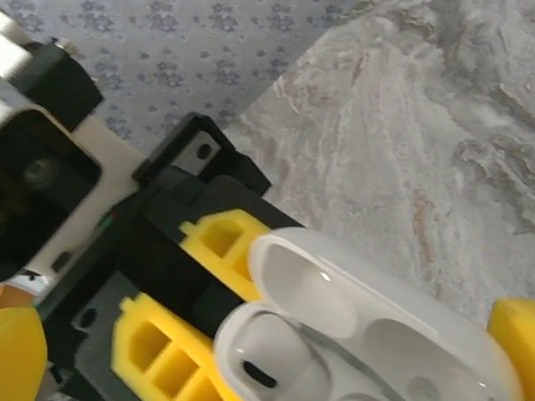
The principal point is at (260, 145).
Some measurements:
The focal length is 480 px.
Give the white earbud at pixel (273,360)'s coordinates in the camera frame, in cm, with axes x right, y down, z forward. 0.3, 4.6, 10.2
